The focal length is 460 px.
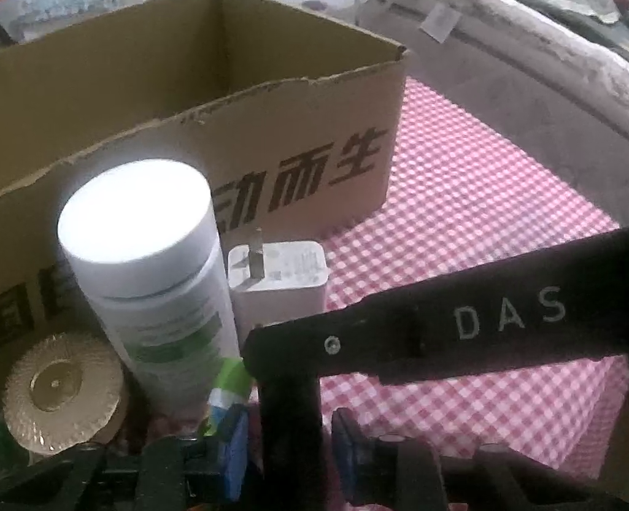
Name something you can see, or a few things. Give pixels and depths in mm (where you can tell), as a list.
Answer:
- black tube (291, 434): 121 mm
- white charger (278, 280): 196 mm
- gold-lidded jar (64, 391): 158 mm
- green tube (229, 391)
- open cardboard box (291, 164): 223 mm
- white-capped bottle (143, 249): 125 mm

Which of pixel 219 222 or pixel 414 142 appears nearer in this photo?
pixel 219 222

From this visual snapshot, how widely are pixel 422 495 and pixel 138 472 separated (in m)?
0.058

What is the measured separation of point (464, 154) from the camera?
354mm

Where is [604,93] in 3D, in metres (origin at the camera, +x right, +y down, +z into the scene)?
(0.364, -0.215, 0.474)

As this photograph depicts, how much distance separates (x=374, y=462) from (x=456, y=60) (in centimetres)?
70.0

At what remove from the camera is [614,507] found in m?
0.059

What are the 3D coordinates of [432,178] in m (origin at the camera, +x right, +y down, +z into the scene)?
(0.086, -0.057, 0.328)

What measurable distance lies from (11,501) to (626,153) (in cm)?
65.0

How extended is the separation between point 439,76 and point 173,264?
69.2cm

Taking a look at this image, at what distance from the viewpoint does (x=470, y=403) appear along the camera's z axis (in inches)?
8.11

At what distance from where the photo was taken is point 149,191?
0.467 feet

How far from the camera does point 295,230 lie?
0.855ft

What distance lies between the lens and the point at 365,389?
21.1 cm

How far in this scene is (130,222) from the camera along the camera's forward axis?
0.433ft

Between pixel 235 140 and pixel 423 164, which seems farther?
pixel 423 164

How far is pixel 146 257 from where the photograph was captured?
4.89 inches

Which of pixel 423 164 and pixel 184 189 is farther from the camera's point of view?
pixel 423 164
